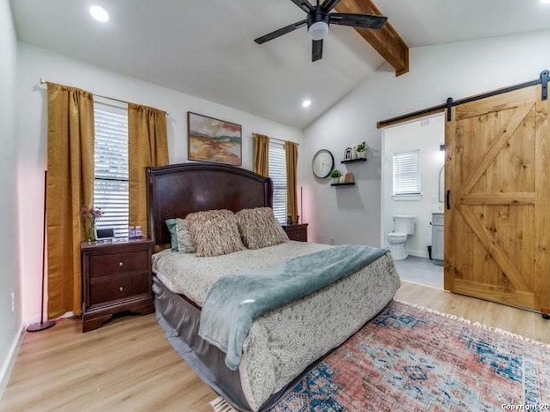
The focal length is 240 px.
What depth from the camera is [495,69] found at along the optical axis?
8.89 feet

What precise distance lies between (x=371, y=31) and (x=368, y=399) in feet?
11.3

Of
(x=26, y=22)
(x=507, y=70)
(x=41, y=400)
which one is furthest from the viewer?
(x=507, y=70)

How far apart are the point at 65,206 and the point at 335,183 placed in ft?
12.1

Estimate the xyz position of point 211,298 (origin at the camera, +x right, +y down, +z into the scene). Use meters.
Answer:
(-0.39, 0.57, 1.47)

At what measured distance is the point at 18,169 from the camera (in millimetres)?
2184

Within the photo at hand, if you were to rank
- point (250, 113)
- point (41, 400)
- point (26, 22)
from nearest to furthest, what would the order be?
point (41, 400) < point (26, 22) < point (250, 113)

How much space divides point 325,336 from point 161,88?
3294 millimetres

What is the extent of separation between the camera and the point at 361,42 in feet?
10.4

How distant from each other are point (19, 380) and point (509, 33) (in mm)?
5296

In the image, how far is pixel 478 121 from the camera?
278cm

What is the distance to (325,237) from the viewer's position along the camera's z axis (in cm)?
456

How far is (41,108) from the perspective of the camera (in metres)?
2.33

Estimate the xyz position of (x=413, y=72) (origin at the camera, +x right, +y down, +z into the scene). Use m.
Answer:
(1.94, -1.87, 3.36)

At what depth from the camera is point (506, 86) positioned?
2.63m

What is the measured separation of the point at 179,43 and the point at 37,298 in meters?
2.91

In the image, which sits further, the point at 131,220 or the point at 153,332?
the point at 131,220

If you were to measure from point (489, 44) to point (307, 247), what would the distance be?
3.12 m

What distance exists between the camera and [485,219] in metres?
2.76

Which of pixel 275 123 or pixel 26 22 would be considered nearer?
pixel 26 22

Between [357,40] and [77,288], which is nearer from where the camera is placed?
[77,288]

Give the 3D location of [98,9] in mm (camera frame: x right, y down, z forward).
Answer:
(-1521, -1697, 2102)

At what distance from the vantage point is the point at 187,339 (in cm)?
193
